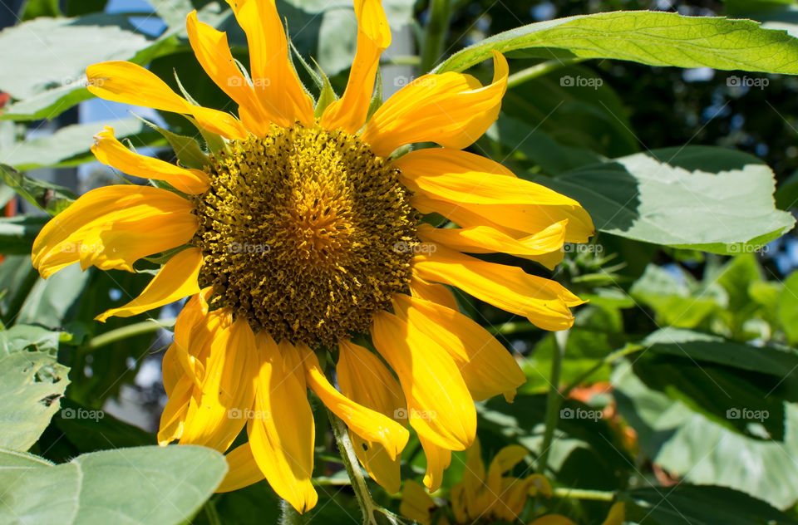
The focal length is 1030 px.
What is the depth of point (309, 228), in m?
0.475
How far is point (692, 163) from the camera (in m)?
0.581
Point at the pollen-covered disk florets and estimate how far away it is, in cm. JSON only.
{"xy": [304, 233], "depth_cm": 47.3}
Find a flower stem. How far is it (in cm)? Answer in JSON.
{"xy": [552, 399], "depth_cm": 59.2}
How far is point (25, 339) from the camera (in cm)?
49.9
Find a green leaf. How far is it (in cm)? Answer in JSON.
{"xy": [721, 379], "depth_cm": 63.2}
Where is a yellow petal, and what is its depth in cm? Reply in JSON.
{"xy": [488, 193], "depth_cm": 47.0}
